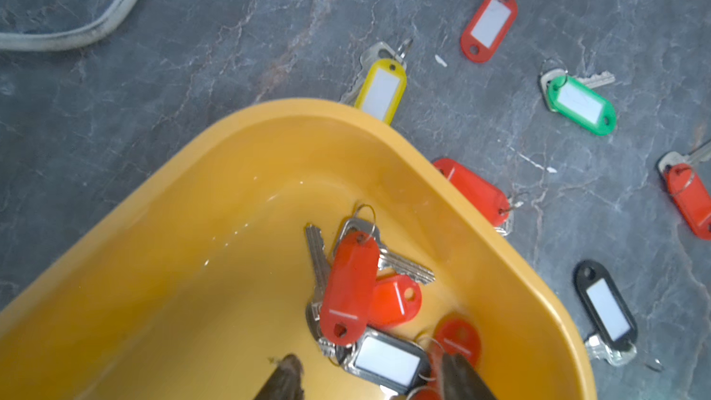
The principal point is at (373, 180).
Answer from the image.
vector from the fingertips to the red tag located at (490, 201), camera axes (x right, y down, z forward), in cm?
(6.6, -4.3, 8.2)
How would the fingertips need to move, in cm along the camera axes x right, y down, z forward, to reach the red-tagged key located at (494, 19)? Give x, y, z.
(7.5, -14.7, 10.1)
